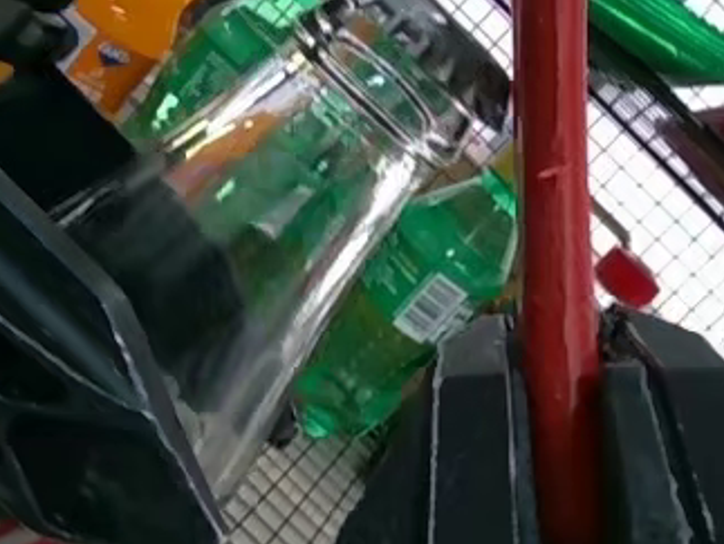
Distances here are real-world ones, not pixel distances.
How far do you reckon pixel (572, 383) is from pixel (669, 32)? No need to be exact.
=> I get 18 centimeters.
Is pixel (548, 451) or pixel (669, 32) the nearer one?
=> Pixel (548, 451) is closest.
Camera-to-pixel (525, 316) range? No need to be exact.
=> Around 8 centimeters.
Estimate depth: pixel (30, 390). No need to be exact.
=> About 9 centimeters from the camera.
How far off is pixel (124, 437) from whoever took this picture? No need to be exact.
=> That's 9 centimeters.
Distance of pixel (30, 390) relative to pixel (548, 451)? No need to be exact.
=> 5 centimeters or so.
How far do you reckon pixel (489, 455) is from pixel (525, 316)? No need to be exact.
=> ~2 centimeters
What is the depth value of pixel (489, 455)? No need to be exact.
=> Its depth is about 7 centimeters.
